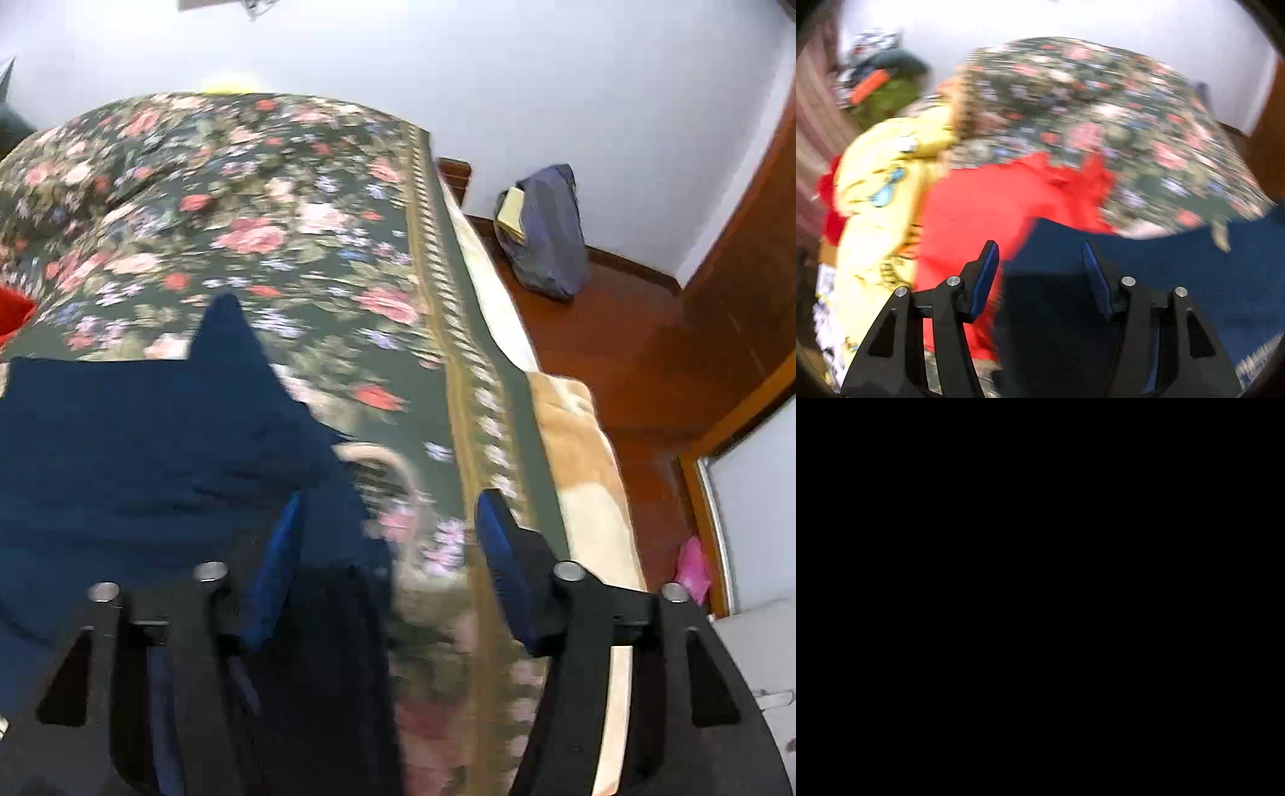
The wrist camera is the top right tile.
What is the true 3D distance from point column 1096, row 87 to the red garment at pixel column 995, row 202? Use mm. No need to be exact. Answer in JSON. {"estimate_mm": 327}
does point column 1096, row 87 sit closer to the lens than the red garment at pixel column 995, row 202 does
Answer in JSON. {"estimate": false}
Please report the distance between the lens and point column 939, row 73. Use mm. No need to be exact. Answer in JSON. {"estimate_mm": 1042}
How much distance separates the camera from point column 909, row 162? Use mm. No need to be exact. Answer in JSON. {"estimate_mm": 245}
How far from the camera would you say point column 1132, row 132 is? Use mm. No need to be exact. Answer in JSON. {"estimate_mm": 268}
In the actual world, point column 939, row 73 is how far from point column 1052, row 198? Use mm. No need to be exact. Answer in JSON. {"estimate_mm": 1489}
